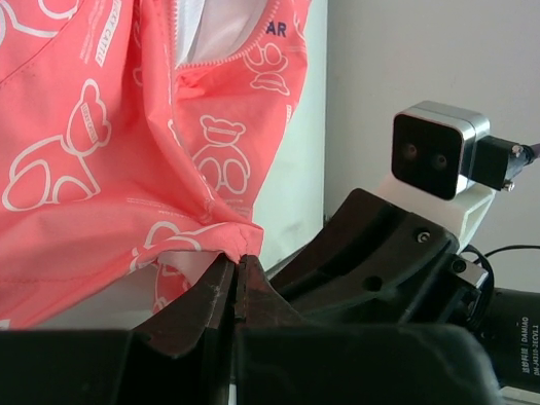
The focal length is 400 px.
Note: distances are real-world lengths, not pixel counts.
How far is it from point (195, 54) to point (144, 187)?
13.1cm

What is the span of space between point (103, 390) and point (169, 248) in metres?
0.123

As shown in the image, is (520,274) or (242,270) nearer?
(242,270)

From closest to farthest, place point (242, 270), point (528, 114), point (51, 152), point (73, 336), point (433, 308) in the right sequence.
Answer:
1. point (73, 336)
2. point (242, 270)
3. point (51, 152)
4. point (433, 308)
5. point (528, 114)

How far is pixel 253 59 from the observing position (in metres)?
0.304

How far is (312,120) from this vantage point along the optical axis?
648 millimetres

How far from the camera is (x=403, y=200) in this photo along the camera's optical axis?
230 millimetres

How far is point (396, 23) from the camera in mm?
766

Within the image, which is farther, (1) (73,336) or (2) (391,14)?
(2) (391,14)

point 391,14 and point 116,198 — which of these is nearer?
point 116,198

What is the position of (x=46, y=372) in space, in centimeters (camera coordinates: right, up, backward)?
(-1.8, -1.4, -3.1)

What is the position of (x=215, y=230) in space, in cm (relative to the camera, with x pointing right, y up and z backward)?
(-2.2, -1.1, -16.1)

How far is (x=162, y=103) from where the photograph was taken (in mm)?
194

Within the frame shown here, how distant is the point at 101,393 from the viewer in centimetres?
3.1

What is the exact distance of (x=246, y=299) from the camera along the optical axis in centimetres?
9.5

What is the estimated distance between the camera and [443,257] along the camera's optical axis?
0.195 m

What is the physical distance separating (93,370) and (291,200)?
0.524 meters

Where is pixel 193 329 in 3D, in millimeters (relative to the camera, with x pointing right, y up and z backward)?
(-15, -25, -77)

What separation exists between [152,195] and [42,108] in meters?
0.058

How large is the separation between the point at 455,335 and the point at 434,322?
180mm

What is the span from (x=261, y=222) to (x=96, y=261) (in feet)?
0.996

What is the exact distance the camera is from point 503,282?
719mm

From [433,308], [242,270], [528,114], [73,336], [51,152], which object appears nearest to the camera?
[73,336]
